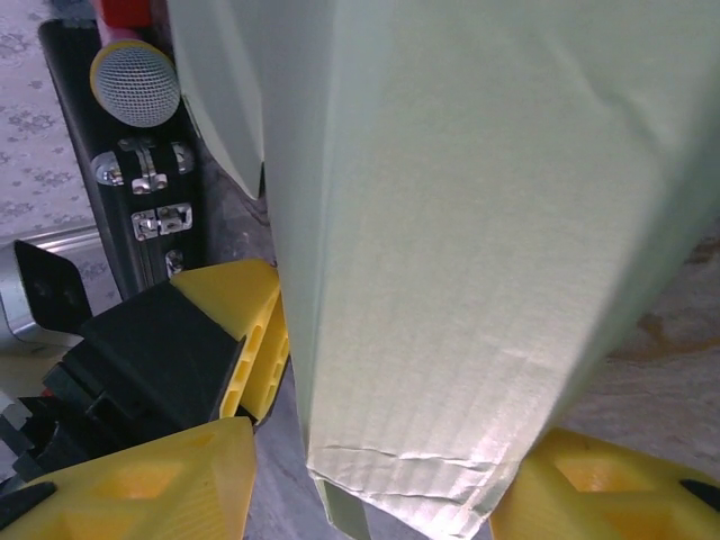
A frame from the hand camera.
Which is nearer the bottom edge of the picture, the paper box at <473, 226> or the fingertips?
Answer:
the fingertips
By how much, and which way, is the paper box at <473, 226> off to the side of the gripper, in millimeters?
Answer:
right 14 mm
